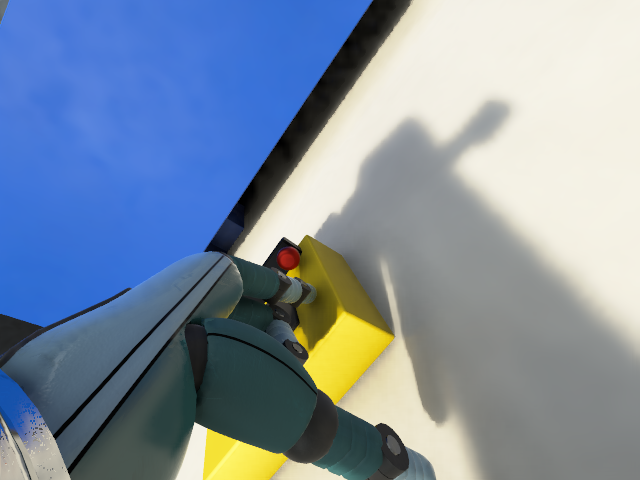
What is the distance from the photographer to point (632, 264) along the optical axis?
106mm

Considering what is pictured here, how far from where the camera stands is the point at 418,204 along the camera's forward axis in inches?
8.36

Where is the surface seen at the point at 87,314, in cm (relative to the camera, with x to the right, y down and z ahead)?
(-5.1, 1.6, 6.9)

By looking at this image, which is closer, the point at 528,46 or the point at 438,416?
the point at 438,416

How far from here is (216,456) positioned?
0.187 metres

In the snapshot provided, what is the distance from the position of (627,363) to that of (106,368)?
0.450 ft

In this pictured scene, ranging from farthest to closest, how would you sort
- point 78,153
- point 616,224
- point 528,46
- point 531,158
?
1. point 78,153
2. point 528,46
3. point 531,158
4. point 616,224

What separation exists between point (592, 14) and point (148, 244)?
481 millimetres

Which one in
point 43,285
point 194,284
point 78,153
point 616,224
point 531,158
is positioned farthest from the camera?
point 43,285

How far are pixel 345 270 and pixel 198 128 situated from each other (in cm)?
27.6

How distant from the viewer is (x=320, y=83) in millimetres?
689

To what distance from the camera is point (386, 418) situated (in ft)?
0.499

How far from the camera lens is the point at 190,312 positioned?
0.080 m

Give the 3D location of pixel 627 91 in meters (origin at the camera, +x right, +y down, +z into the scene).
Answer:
(0.132, -0.064, 0.136)

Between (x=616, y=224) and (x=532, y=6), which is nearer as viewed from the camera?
(x=616, y=224)

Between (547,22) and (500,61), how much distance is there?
30mm

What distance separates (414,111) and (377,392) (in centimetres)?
23.3

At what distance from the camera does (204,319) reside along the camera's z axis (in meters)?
0.082

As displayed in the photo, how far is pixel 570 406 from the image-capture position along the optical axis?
0.101 m

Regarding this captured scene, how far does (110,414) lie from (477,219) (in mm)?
169

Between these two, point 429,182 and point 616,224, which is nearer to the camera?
point 616,224

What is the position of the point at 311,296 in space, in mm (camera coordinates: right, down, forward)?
(-5, 32, 178)

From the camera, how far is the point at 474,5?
0.944ft
